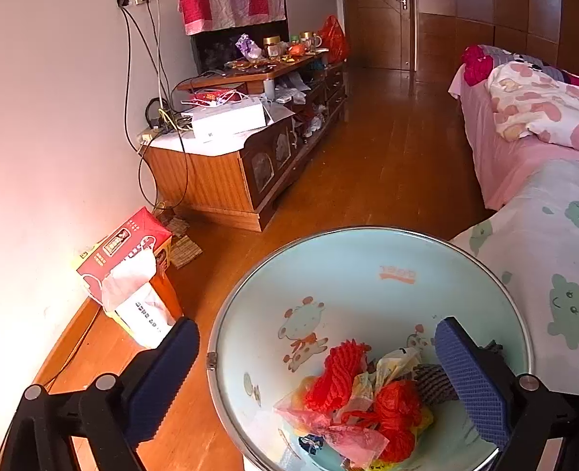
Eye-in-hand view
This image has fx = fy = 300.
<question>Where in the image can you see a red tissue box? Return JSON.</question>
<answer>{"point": [132, 258]}</answer>
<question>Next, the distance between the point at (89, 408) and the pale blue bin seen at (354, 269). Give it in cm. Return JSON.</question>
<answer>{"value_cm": 25.5}</answer>
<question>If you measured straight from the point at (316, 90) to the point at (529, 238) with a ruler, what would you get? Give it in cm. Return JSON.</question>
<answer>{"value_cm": 152.4}</answer>
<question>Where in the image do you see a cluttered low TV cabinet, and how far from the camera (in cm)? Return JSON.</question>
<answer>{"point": [238, 146], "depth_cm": 92.0}</answer>
